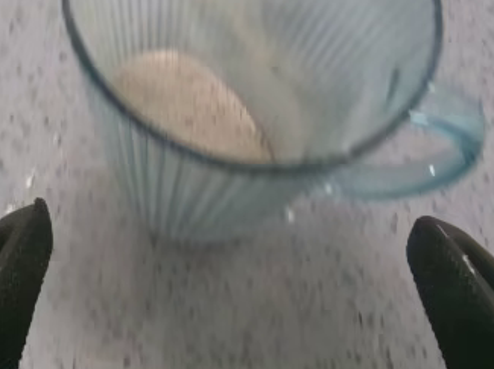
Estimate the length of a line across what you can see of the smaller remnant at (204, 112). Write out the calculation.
Physical size ≈ 7.2 cm
Edges: (130, 62), (270, 156)
Size in the image = sqrt((270 - 130)^2 + (156 - 62)^2) = 169 px
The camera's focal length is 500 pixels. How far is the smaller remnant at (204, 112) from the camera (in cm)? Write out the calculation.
Depth = focal length * physical size / size in the image = 500 * 7.2 / 169 = 21.3 cm
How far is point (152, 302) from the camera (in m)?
0.20
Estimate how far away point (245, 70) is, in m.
0.21
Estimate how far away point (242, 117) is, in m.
0.21
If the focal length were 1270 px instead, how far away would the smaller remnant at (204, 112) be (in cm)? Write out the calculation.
Depth = focal length * physical size / size in the image = 1270 * 7.2 / 169 = 54.1 cm
